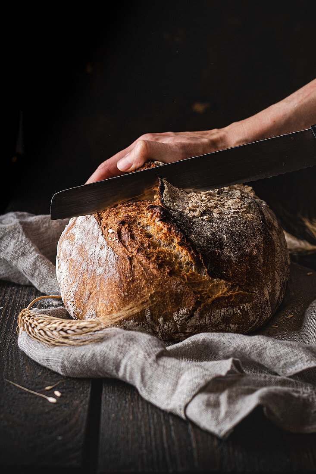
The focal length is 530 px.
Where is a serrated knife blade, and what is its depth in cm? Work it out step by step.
Location: (195, 174)
Edge pixels: (51, 207), (314, 146)
Span in the image = √((314 - 51)² + (207 - 146)²) = 270 px
Real span ≈ 26.1 cm
Depth = focal length × real span / span in the image = 530 × 26.1 / 270 = 51.2 cm
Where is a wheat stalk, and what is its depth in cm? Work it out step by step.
Location: (67, 327)
Edge pixels: (17, 328), (145, 306)
Span in the image = √((145 - 17)² + (328 - 306)²) = 130 px
Real span ≈ 11.2 cm
Depth = focal length × real span / span in the image = 530 × 11.2 / 130 = 45.7 cm
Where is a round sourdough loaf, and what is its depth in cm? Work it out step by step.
Location: (175, 264)
Edge pixels: (56, 269), (287, 258)
Span in the image = √((287 - 56)² + (269 - 258)²) = 231 px
Real span ≈ 20.5 cm
Depth = focal length × real span / span in the image = 530 × 20.5 / 231 = 47.0 cm
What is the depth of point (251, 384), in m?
0.414
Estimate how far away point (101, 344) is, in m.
0.434
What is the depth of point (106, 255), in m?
0.467
